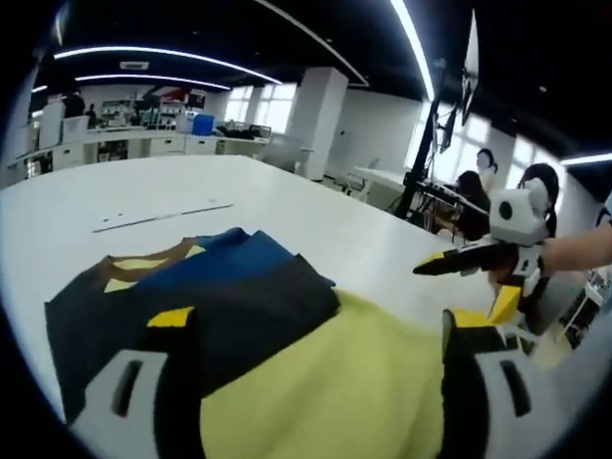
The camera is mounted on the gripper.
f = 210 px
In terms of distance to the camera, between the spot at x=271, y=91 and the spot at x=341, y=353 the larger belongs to the spot at x=271, y=91.
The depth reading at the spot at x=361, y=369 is 0.15 m.
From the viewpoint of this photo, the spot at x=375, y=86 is 3.76 m away.
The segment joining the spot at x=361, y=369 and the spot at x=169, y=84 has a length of 7.18 m.
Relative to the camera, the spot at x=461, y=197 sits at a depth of 0.58 m.
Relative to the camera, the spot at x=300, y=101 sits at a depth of 3.79 m.
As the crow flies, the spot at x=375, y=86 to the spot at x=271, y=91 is 2.81 m.
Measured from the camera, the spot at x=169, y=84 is 4.05 m away.
